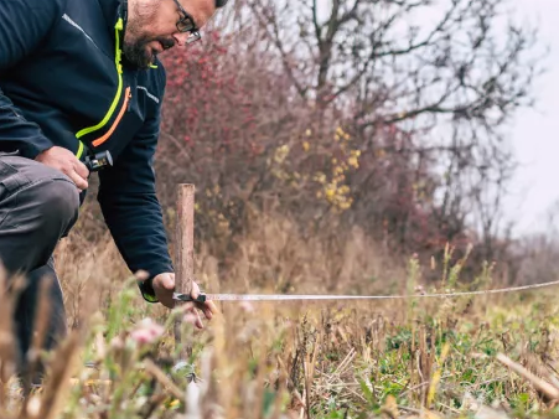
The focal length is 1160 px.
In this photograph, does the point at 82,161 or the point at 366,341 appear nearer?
the point at 82,161

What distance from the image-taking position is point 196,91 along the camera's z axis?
1235 cm

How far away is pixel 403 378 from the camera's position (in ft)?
13.4

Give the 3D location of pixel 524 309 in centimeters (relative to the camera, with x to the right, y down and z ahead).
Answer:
(218, 89, 1015)

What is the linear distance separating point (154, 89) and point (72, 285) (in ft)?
8.22

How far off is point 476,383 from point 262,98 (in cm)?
975

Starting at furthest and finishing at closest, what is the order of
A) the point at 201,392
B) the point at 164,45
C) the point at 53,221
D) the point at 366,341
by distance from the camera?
1. the point at 366,341
2. the point at 164,45
3. the point at 53,221
4. the point at 201,392

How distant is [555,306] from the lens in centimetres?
969

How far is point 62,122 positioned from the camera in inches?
168

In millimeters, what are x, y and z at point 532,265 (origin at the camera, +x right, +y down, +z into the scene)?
(4926, 1097, 22272)

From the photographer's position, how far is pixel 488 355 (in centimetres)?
465

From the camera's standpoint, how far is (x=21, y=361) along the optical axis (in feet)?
11.5

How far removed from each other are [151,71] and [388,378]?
5.06 ft

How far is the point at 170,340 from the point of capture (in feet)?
10.2

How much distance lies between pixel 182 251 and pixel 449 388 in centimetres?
203

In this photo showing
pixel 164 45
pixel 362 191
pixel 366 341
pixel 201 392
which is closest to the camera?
pixel 201 392

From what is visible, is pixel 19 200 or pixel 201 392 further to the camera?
pixel 19 200

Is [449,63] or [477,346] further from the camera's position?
[449,63]

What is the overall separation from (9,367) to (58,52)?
2.49m

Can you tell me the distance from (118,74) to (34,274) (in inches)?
33.4

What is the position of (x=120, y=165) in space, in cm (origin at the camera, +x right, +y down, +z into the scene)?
(-64, -18, 472)

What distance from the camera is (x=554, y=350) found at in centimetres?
522

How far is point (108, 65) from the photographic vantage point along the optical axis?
428 centimetres
